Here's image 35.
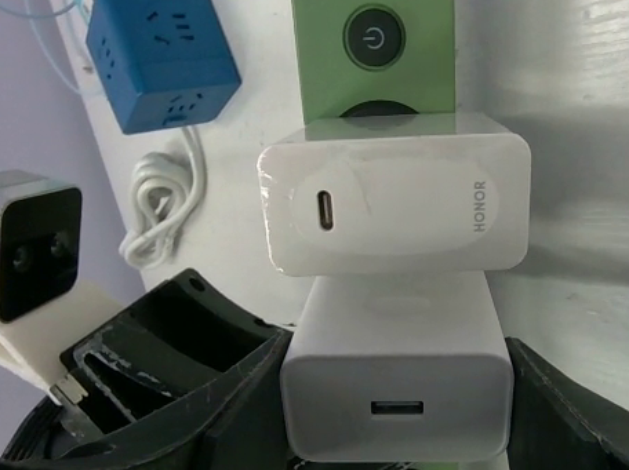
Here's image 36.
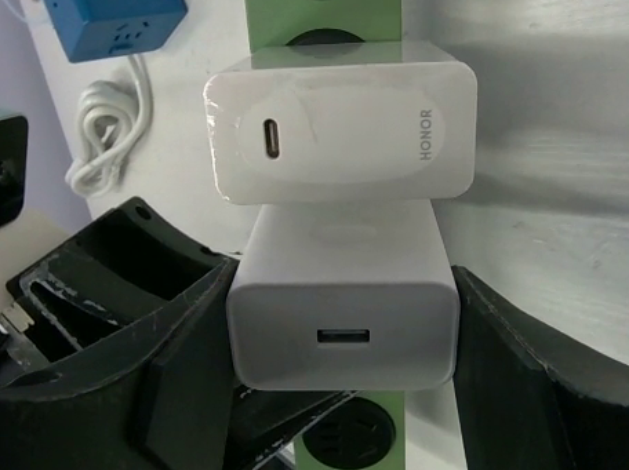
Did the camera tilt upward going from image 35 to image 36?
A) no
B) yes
A
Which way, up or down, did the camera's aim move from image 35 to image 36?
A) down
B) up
A
